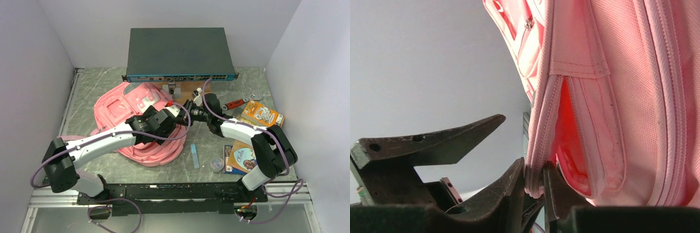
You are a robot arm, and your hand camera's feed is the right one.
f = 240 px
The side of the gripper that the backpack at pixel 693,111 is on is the right.
